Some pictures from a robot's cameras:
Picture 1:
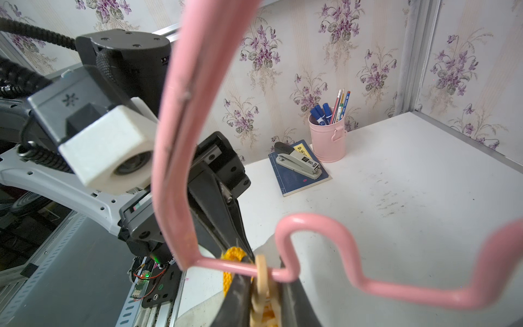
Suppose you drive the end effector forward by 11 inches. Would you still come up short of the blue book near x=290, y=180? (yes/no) yes
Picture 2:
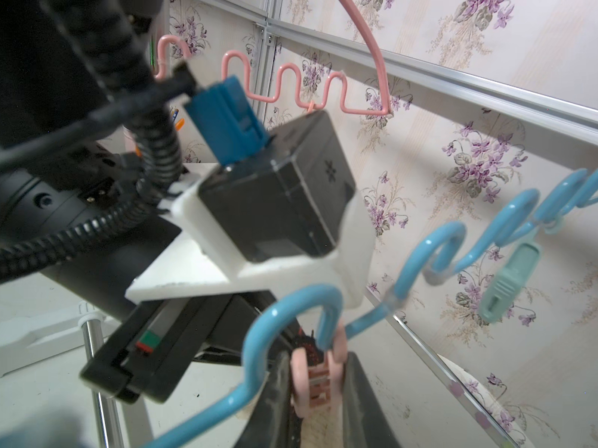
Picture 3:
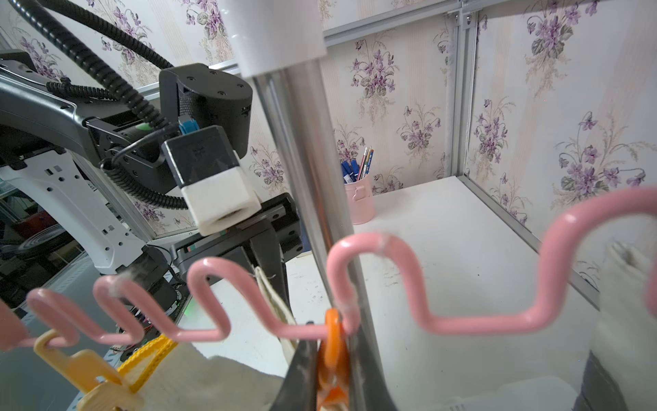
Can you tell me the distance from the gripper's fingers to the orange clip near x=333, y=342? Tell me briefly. Distance is 0.8 inches.
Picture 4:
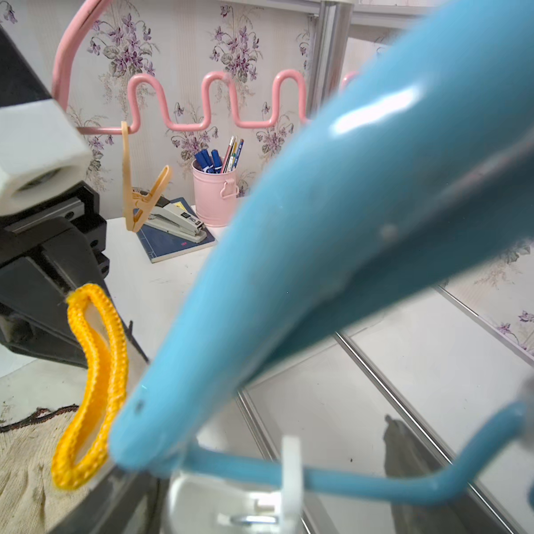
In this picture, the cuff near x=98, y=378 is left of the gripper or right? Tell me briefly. That's left.
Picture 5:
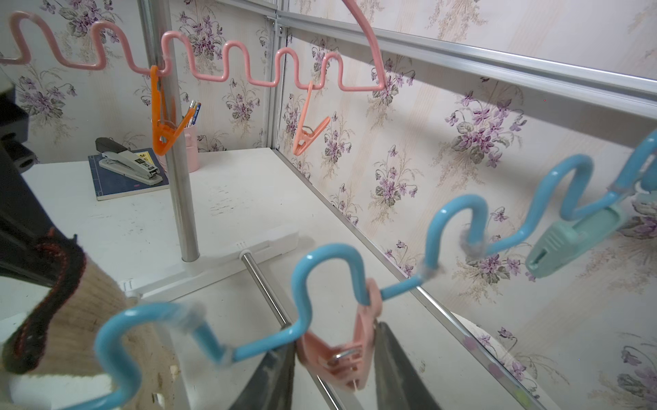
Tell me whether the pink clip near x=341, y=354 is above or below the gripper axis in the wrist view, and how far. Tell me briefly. 0.6 inches down in the wrist view.
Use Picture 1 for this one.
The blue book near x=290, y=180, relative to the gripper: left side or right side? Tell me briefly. My answer: right.
